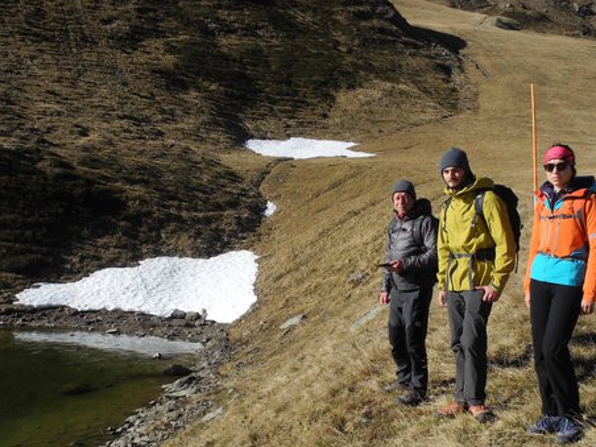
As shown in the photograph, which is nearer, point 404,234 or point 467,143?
point 404,234

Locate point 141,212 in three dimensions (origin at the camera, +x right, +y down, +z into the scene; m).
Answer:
(-9.02, -0.61, 32.75)

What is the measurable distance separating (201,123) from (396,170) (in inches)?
934

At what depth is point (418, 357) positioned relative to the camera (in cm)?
846

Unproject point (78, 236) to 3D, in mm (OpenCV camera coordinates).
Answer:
(-11662, 696, 29841)

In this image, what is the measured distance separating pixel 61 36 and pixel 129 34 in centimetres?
815

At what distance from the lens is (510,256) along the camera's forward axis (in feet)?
23.0

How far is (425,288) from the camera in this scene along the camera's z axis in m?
8.51

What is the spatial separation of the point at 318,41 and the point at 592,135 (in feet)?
128

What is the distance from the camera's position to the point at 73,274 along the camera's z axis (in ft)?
89.2

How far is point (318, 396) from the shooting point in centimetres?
1006

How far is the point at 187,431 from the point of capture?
12.1 m

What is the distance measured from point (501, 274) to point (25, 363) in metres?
17.0

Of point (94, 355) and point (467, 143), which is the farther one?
point (467, 143)

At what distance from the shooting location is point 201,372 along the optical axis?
17.7 m

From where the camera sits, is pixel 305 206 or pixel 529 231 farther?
pixel 305 206

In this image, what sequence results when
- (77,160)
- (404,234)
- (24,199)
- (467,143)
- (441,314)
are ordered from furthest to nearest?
(467,143) > (77,160) > (24,199) > (441,314) > (404,234)

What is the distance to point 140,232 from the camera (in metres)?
31.3

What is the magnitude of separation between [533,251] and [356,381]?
13.7ft

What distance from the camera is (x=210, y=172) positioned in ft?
134

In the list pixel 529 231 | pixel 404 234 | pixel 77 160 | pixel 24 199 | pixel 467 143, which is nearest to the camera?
pixel 404 234

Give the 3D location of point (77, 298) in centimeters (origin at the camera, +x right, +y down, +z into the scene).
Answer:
(-999, 340, 2537)

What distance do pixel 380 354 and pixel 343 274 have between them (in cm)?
1048
